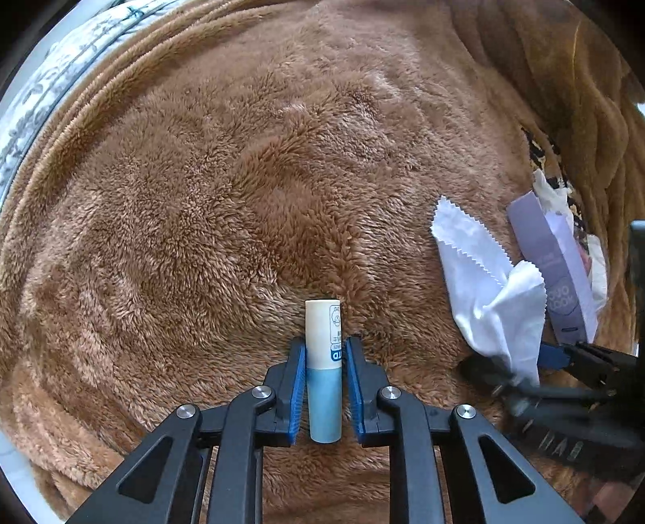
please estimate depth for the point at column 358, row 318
About 12.0 centimeters
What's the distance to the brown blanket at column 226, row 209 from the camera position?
About 12.2 centimeters
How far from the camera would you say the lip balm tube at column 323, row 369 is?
About 9.9 centimeters
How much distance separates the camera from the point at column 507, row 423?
About 11.5 centimeters
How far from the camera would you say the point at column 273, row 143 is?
About 13.3 centimeters
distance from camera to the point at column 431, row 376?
About 11.8 centimeters
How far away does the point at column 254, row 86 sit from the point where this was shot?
About 14.4 centimeters
